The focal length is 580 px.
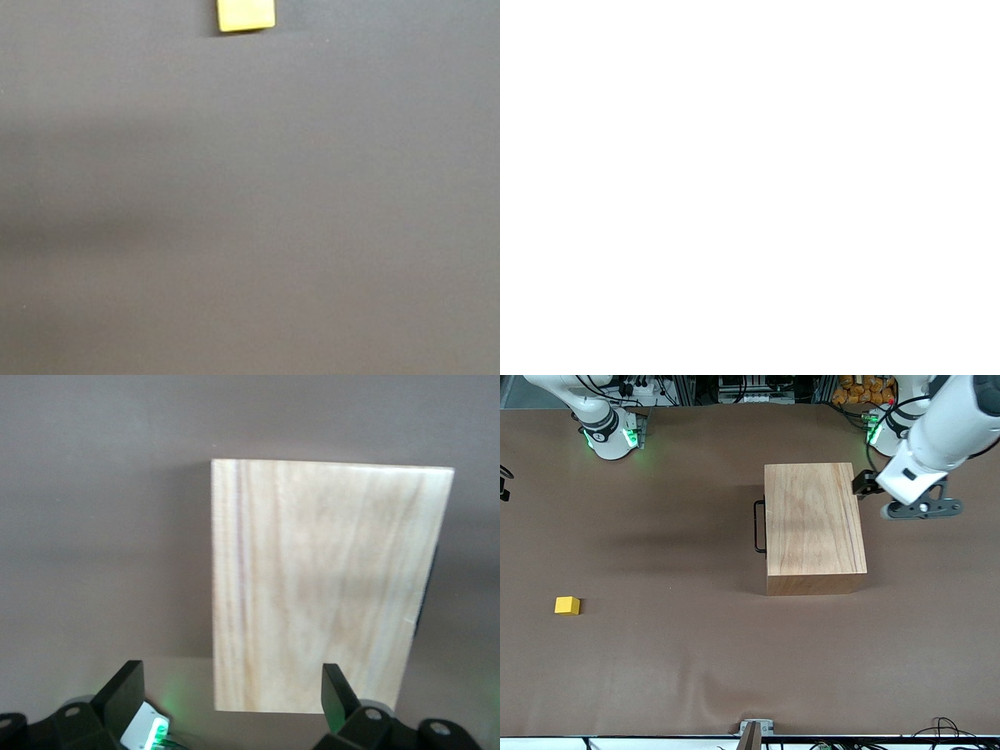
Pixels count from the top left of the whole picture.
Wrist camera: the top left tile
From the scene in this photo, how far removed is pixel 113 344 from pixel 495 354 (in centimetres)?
43.4

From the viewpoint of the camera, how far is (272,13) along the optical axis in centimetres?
53.7

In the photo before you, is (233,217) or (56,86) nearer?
(56,86)

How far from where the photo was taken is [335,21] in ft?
1.902

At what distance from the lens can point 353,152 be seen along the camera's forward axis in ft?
2.020

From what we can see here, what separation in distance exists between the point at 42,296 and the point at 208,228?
202mm

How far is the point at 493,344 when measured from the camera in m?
0.686

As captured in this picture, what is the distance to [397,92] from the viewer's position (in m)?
0.603

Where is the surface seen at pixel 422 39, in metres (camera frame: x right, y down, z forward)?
(0.169, -0.147, 0.591)

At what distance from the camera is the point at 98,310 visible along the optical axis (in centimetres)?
64.2

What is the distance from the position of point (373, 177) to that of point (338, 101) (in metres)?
0.090

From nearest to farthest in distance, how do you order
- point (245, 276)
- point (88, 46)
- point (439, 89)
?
point (88, 46) → point (439, 89) → point (245, 276)

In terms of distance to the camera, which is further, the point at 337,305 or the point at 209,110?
the point at 337,305

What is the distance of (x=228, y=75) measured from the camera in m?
0.585

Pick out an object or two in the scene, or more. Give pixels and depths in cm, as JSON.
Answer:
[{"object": "block", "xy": [245, 2], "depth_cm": 53.3}]

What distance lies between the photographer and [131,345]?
0.656 m

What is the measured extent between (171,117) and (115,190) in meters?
0.098

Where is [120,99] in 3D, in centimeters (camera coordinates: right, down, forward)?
(-13.2, -9.0, 58.3)
